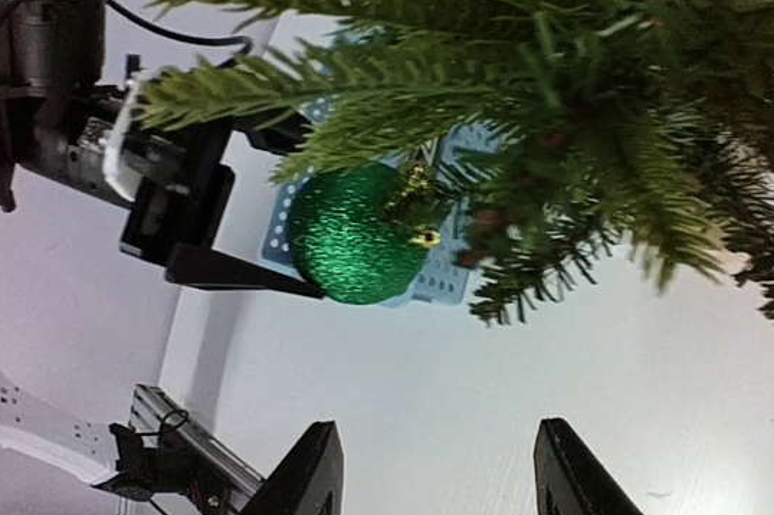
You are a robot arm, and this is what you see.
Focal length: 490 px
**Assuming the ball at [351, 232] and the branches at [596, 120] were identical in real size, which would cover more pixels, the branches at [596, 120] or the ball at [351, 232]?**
the branches

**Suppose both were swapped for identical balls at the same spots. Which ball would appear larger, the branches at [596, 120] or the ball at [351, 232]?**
the branches

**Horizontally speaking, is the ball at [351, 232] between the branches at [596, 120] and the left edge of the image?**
yes

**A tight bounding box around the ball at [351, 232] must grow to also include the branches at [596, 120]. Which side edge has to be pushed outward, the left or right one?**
right

